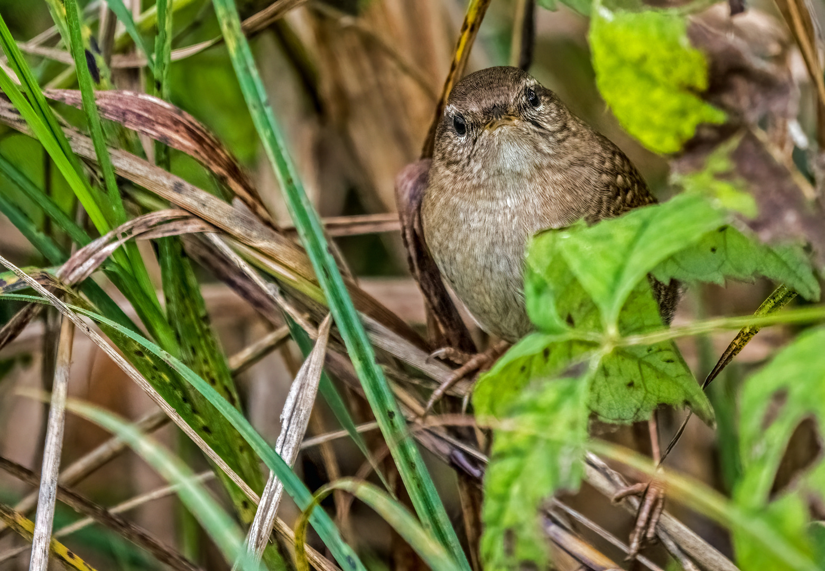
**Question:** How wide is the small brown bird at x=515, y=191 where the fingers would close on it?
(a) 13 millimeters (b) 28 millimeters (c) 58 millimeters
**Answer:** c

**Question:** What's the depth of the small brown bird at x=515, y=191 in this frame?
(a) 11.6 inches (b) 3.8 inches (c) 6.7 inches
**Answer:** a

